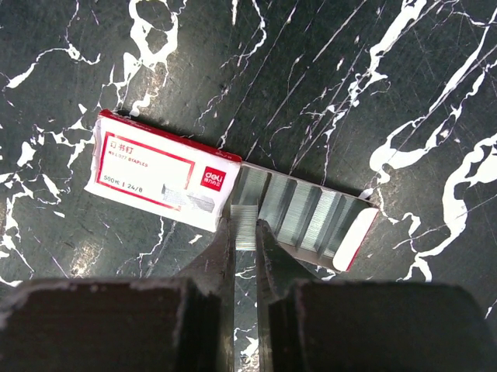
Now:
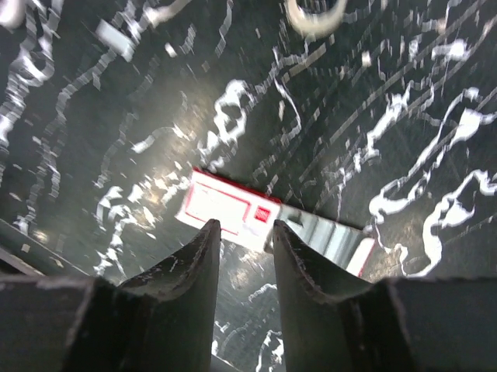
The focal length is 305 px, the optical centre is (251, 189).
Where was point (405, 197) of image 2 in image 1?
[422, 146]
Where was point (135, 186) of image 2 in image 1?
[23, 143]
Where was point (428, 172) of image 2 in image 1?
[458, 107]
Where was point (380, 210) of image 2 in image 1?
[385, 166]
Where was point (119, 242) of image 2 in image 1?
[15, 225]
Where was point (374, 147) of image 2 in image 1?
[380, 71]
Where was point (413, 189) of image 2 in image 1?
[434, 134]
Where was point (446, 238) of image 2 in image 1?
[475, 202]
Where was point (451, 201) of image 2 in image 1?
[487, 149]
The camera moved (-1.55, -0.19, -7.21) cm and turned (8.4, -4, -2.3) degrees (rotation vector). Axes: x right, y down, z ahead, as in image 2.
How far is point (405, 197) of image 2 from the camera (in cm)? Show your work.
Match in image 1: (422, 146)
Lens distortion: small
Without the rotation = (422, 146) rotated by (-8.4, 4, 2.3) degrees = (450, 198)
Parallax in x = 450 − 405 = 45 px
Pixels from centre = 450 − 251 = 199 px
Depth = (focal length × move right − pixels from centre × move ahead) ÷ parallax = (305 × (-1.55) − 199 × (-7.21)) ÷ 45 = (-472.75 − (-1434.79)) ÷ 45 = 962.04 ÷ 45 = 21.4 cm
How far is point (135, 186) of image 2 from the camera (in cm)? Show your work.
Match in image 1: (23, 143)
Lens distortion: small
Without the rotation = (23, 143) rotated by (-8.4, 4, 2.3) degrees = (58, 181)
Parallax in x = 58 − 135 = -77 px
Pixels from centre = 58 − 251 = -193 px
Depth = (focal length × move right − pixels from centre × move ahead) ÷ parallax = (305 × (-1.55) − (-193) × (-7.21)) ÷ (-77) = (-472.75 − 1391.53) ÷ (-77) = -1864.28 ÷ (-77) = 24.2 cm
